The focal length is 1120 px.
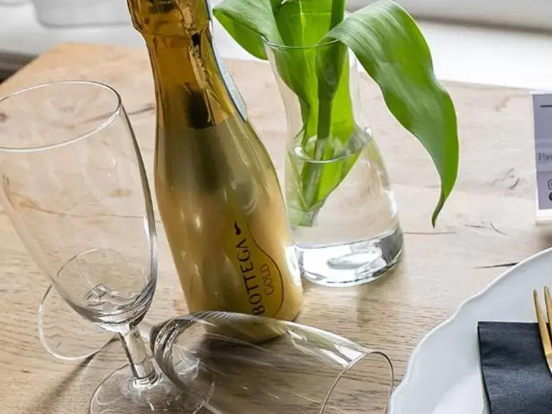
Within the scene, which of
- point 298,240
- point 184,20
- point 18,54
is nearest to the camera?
point 184,20

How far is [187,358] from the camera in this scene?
656 millimetres

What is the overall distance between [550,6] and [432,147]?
82cm

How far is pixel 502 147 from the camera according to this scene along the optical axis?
89 cm

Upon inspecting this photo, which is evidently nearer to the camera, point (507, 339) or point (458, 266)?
point (507, 339)

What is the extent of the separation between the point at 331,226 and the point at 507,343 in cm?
16

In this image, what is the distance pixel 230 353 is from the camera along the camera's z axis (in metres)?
0.65

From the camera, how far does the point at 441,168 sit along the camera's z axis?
0.65m

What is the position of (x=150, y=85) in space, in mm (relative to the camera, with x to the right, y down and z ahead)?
(-112, -110, 1041)

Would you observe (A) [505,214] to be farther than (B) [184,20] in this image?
Yes

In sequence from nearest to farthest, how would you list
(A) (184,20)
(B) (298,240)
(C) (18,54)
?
(A) (184,20) → (B) (298,240) → (C) (18,54)

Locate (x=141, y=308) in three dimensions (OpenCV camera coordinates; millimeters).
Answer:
(-80, 62, 694)

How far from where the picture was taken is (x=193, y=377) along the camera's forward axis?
0.66 meters

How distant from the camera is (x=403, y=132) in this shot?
927mm

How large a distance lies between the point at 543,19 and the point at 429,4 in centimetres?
15

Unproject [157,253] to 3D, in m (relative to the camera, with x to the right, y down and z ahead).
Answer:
(-0.08, 0.03, 0.74)

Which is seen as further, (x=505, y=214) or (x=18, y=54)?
(x=18, y=54)

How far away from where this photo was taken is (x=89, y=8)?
1418mm

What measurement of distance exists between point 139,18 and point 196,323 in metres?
0.18

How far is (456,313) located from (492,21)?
2.74ft

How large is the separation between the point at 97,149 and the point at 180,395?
0.18m

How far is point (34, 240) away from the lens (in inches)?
26.0

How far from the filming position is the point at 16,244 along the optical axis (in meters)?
0.89
